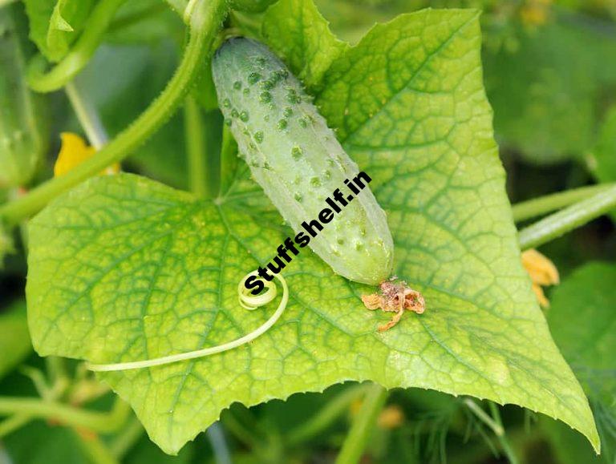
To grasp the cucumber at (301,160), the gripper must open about 28mm.
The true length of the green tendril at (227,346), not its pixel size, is 66mm.
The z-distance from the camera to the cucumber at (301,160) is 349mm.
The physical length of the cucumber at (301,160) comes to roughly 89mm.
